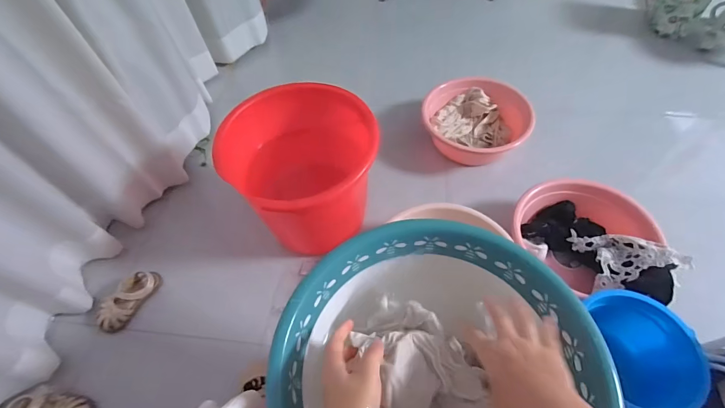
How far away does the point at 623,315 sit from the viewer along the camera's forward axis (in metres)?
0.69

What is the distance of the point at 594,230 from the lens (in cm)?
82.2

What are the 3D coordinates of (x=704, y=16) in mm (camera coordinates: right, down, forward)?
(1164, -636, 1207)

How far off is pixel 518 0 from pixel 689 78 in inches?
30.35

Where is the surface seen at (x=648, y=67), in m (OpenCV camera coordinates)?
(1.113, -0.533, 1.383)

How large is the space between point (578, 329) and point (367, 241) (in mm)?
272

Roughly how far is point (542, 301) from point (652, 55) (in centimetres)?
143.6

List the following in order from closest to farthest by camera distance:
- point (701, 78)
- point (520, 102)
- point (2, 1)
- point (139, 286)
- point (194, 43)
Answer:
1. point (2, 1)
2. point (139, 286)
3. point (520, 102)
4. point (194, 43)
5. point (701, 78)

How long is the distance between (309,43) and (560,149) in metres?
1.37

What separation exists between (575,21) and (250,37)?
1397 mm

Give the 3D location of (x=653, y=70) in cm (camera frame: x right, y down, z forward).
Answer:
(112.9, -51.6, 137.6)

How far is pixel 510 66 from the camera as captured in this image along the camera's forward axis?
69.92 inches

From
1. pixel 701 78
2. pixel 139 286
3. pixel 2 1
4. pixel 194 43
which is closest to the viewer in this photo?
pixel 2 1

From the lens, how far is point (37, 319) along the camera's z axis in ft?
2.55

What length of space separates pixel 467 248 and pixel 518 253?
66 mm

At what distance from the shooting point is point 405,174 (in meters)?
0.93

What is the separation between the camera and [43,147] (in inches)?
30.18

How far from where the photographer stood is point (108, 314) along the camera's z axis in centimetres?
77.1

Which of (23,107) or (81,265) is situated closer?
(23,107)

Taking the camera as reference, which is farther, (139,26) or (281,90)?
(139,26)

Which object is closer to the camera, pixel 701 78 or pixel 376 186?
pixel 376 186

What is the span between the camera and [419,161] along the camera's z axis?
3.462 feet

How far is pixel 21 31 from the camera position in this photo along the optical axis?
658 millimetres
